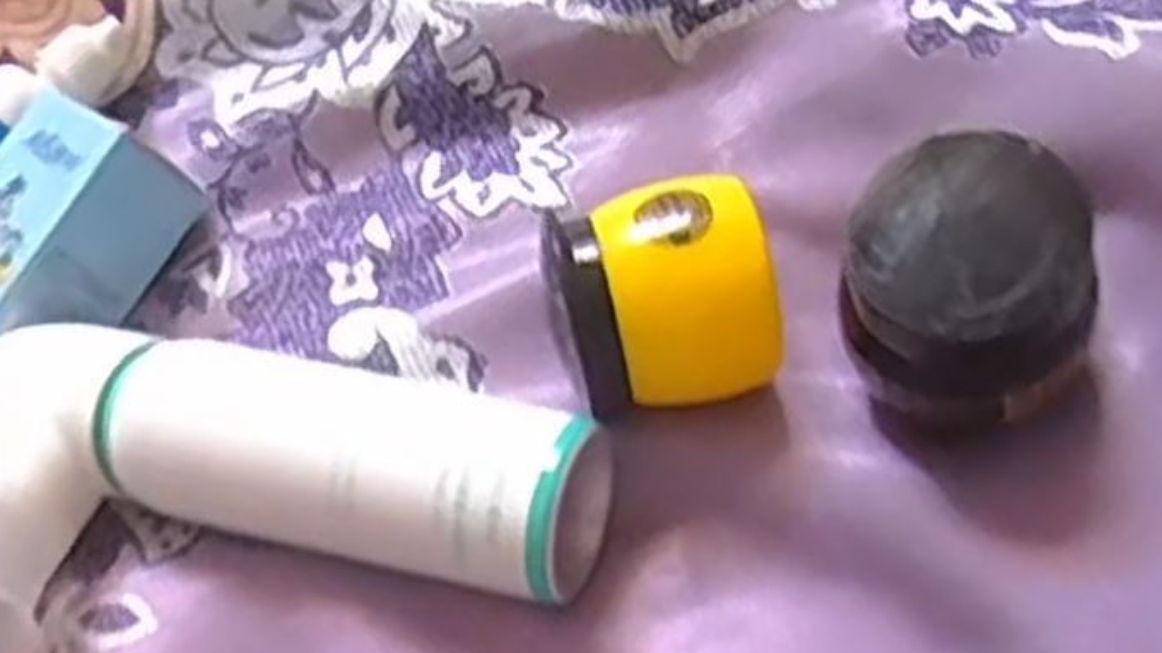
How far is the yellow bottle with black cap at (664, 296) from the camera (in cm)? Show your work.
Endpoints: (647, 183), (702, 406)
Actual size ≈ 4.9 cm
Size in the image = √((702 − 647)² + (406 − 183)²) = 230 px
Focal length ≈ 1280 px
Distance = focal length × actual size ÷ size in the image = 1280 × 4.9 ÷ 230 = 27.3 cm
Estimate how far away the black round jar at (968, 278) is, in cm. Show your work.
Endpoints: (964, 129), (964, 429)
Actual size ≈ 6.2 cm
Size in the image = 429 − 129 = 300 px
Distance = focal length × actual size ÷ size in the image = 1280 × 6.2 ÷ 300 = 26.5 cm
